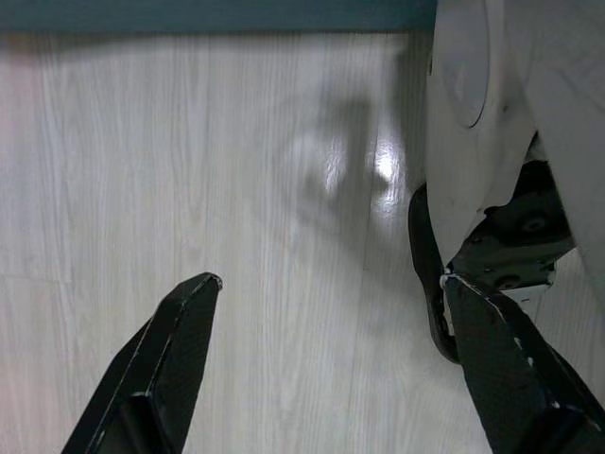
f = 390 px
### I'd like the distance from the camera to the surface at x=99, y=177. Answer in centimeters.
48.7 cm.

### Next, the distance between the surface at x=99, y=177 and the surface at x=76, y=312. Answer in centimeters.
19.0 cm.

### What's the depth to the surface at x=76, y=312? Answer in centimeters.
52.3 cm.

### What's the spatial distance between the surface at x=397, y=318 and the surface at x=151, y=118? Answer in centimeters.
38.2 cm.

### Work out how far the surface at x=397, y=318 is from the camera's viewpoint. Answer in centimeters.
46.4 cm.

